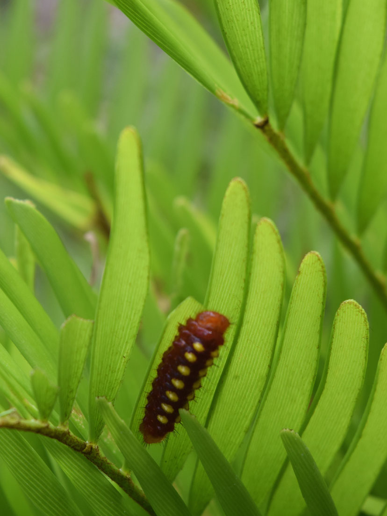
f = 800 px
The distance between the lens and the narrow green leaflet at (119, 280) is 131 millimetres.
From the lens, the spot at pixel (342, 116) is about 165 millimetres away.
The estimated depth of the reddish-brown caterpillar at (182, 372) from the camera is 136 millimetres.
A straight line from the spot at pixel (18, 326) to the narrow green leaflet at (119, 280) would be 19 millimetres long.
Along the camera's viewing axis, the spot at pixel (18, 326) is 132 millimetres out.
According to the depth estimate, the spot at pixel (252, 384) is 134 millimetres from the camera.
